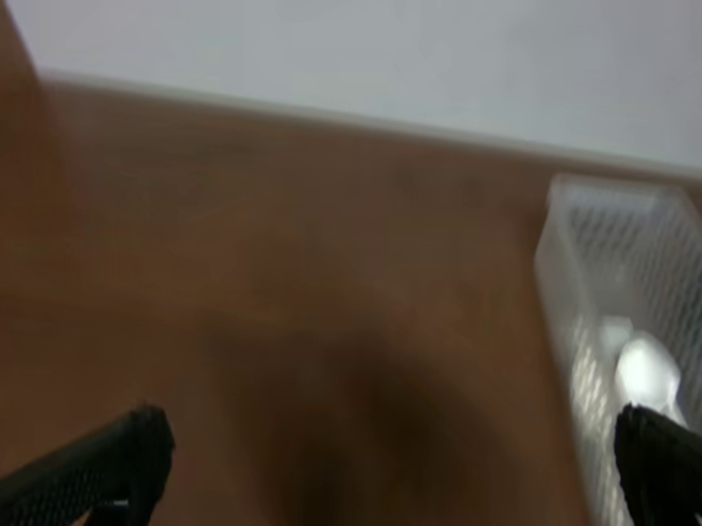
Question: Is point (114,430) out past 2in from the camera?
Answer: Yep.

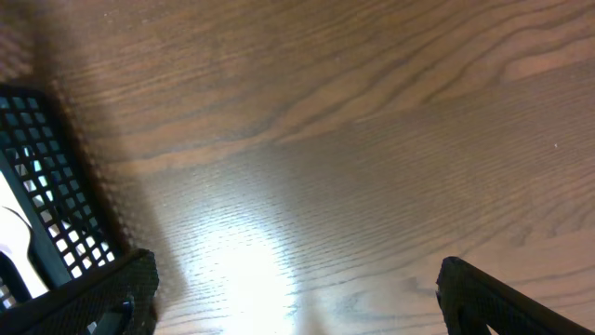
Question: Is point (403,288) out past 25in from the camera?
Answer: Nope.

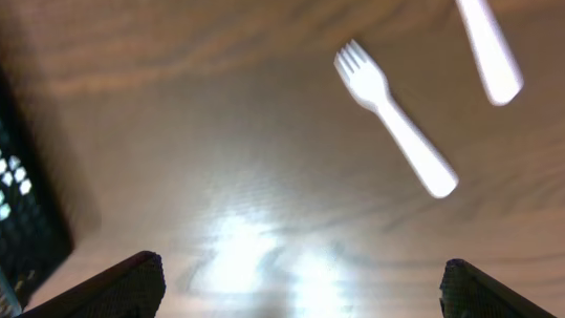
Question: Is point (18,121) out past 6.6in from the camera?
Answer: Yep.

